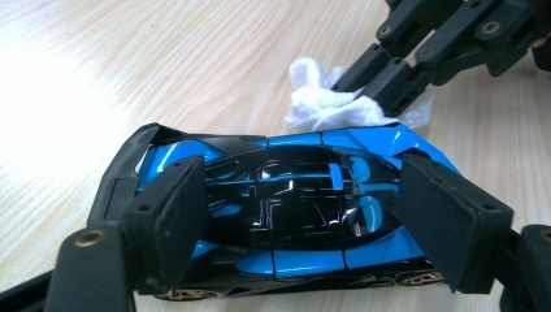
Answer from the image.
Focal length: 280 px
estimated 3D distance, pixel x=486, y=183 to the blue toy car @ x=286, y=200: 110 millimeters
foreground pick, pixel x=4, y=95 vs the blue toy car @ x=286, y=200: the blue toy car @ x=286, y=200
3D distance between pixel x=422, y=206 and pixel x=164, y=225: 67 millimeters
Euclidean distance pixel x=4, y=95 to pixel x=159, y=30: 116 millimeters
